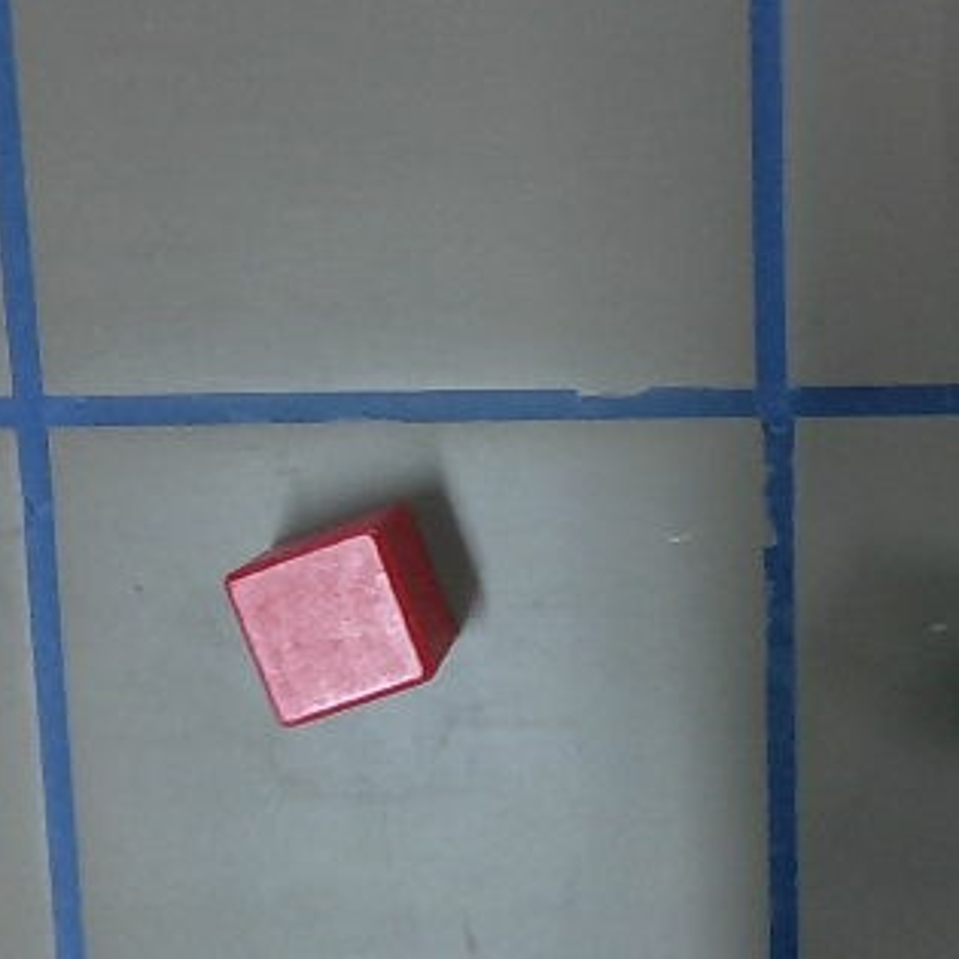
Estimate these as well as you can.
Measured side to side, is the red block at (342, 610) larger than 5cm?
(1) No
(2) Yes
2
How far away does the red block at (342, 610) sit from the point where this was shot?
(1) 8.8cm
(2) 41.2cm
(3) 19.0cm
2
